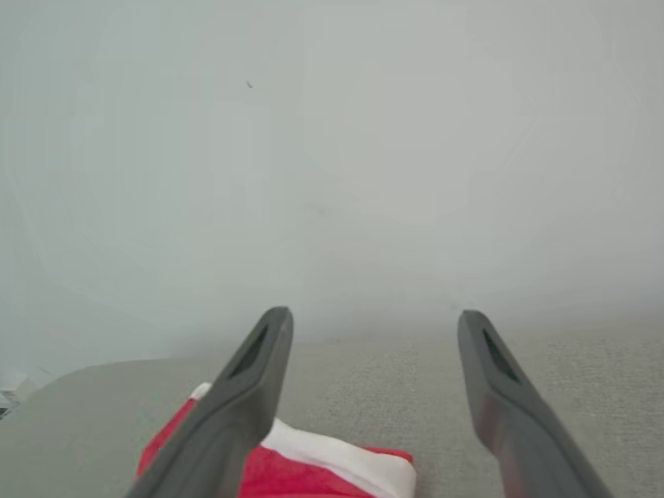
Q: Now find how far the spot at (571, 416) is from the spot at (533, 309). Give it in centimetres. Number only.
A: 29.1
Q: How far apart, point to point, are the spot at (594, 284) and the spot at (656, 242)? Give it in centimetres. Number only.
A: 7.8
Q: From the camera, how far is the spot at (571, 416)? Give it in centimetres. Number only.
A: 24.2
